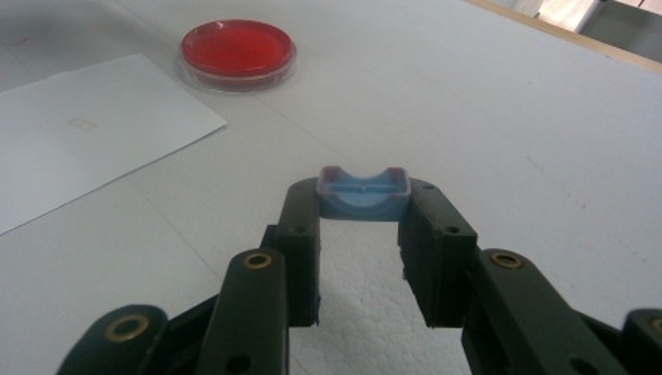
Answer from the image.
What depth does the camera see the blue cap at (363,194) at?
Its depth is about 81 mm.
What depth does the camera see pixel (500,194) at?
Its depth is about 184 mm.
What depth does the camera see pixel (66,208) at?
Its depth is about 149 mm.
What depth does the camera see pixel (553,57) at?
Its depth is about 312 mm.
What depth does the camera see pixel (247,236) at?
Its depth is about 149 mm.
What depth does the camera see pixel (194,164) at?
Its depth is about 174 mm.
